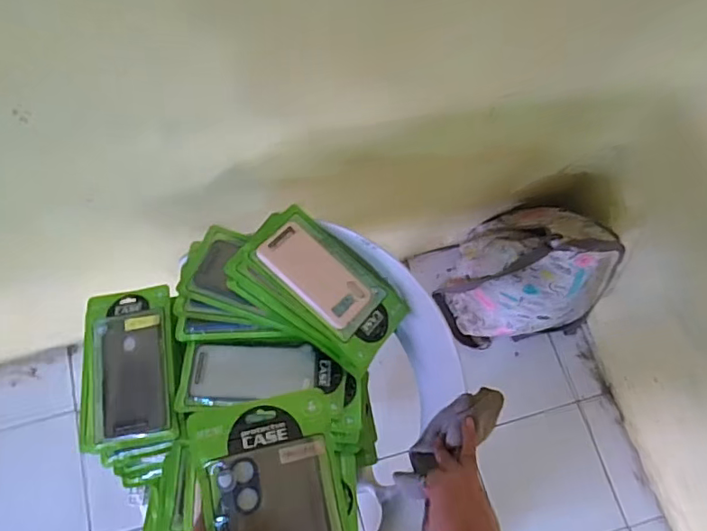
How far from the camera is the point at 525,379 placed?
137.7 centimetres

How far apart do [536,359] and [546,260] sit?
36.1 centimetres

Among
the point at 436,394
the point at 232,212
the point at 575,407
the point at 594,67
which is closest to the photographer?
the point at 436,394

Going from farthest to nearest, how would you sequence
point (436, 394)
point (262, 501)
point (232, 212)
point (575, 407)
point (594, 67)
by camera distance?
point (575, 407) > point (594, 67) > point (232, 212) > point (436, 394) > point (262, 501)

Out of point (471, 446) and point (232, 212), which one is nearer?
point (471, 446)

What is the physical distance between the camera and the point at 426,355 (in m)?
0.714

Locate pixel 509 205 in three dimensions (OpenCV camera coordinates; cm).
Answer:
(36.3, -14.0, 127.9)

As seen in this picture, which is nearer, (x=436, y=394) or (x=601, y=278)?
(x=436, y=394)

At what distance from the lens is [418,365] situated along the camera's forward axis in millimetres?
732

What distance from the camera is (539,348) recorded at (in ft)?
4.526

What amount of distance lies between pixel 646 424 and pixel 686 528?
0.745 feet

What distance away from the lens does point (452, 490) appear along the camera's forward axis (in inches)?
22.04

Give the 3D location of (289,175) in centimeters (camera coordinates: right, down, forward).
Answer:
(-11.0, -15.3, 92.3)

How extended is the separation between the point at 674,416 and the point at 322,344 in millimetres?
880

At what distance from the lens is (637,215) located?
44.56 inches

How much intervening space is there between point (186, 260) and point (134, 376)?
16.9 cm

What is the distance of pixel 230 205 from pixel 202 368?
313 mm

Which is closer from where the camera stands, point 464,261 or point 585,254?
point 585,254

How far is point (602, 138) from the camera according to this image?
110.8cm

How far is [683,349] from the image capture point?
1088mm

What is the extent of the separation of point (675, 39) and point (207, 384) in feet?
3.002

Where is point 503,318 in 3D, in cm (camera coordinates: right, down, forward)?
(34.4, 12.3, 125.8)

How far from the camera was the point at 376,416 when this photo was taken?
134.2cm
